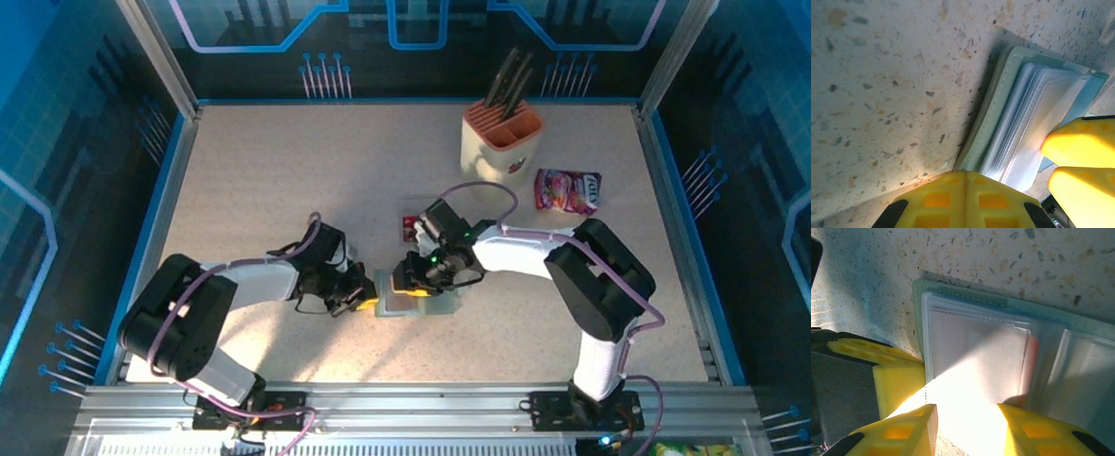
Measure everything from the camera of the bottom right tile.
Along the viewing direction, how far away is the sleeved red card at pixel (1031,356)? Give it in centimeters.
Somewhere near 7.4 cm.

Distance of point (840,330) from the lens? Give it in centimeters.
That's 24.9 cm.

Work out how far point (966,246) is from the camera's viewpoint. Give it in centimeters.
Point (966,246) sits about 8.4 cm away.

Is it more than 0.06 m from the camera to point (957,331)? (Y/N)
Y.

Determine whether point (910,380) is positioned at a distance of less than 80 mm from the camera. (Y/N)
N.

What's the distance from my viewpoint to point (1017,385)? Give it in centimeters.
I'd say 8.3 cm.

